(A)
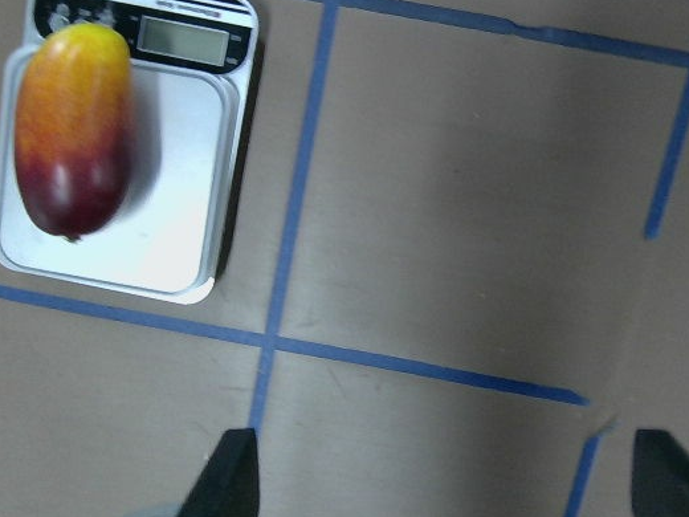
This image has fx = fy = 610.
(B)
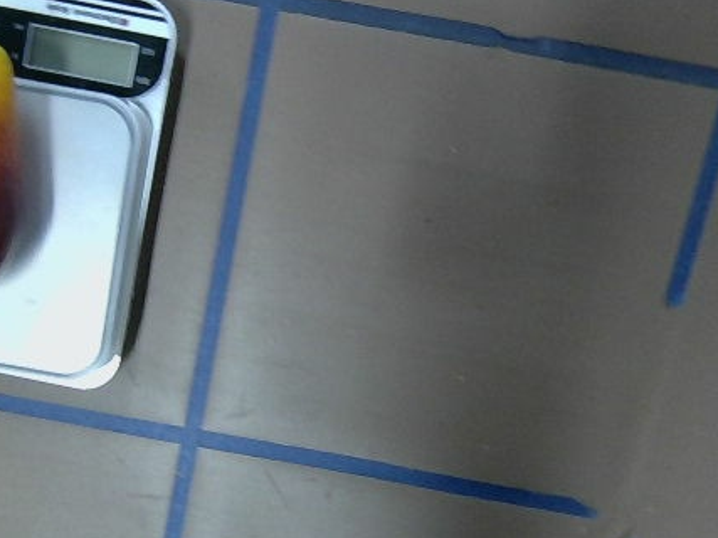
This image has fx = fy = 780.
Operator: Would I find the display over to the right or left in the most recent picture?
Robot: left
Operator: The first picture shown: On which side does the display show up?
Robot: left
